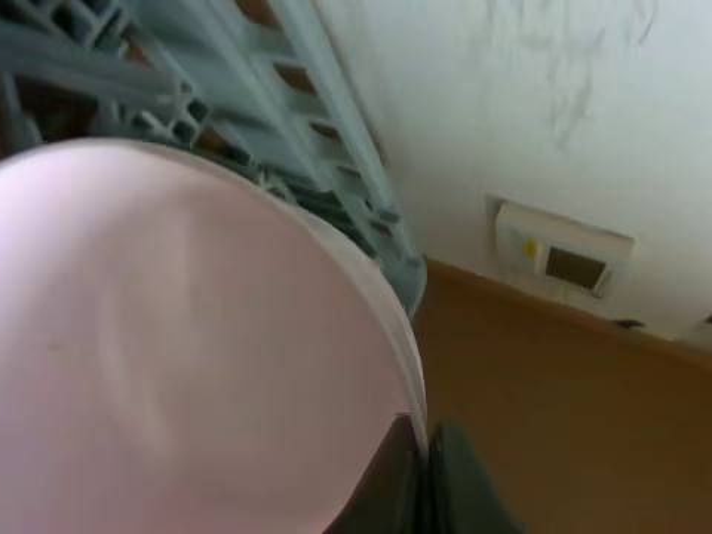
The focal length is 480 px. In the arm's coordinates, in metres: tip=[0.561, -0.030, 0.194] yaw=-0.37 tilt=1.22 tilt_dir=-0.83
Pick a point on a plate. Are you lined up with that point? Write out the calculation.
Plate: pixel (146, 327)
Where the gripper would land, going straight down: (72, 297)
Offset right in the image ≈ 0.007 m
Offset up in the image ≈ -0.017 m
Image right, in the arm's axes = (cos(yaw), sin(yaw)) = (cos(-0.37), sin(-0.37)) = (0.932, -0.362)
Image up, in the arm's axes = (-sin(yaw), cos(yaw)) = (0.362, 0.932)
Move = offset right · image right + offset up · image up = 0.007 · (0.932, -0.362) + (-0.017) · (0.362, 0.932) = (0.000, -0.018) m
Target = tip + move = (0.561, -0.030) + (0.000, -0.018) = (0.561, -0.048) m
Distance to move = √(0.000² + (-0.018)²) = 0.018 m
Lined up (within 0.02 m)? 0.018 < 0.02, so yes
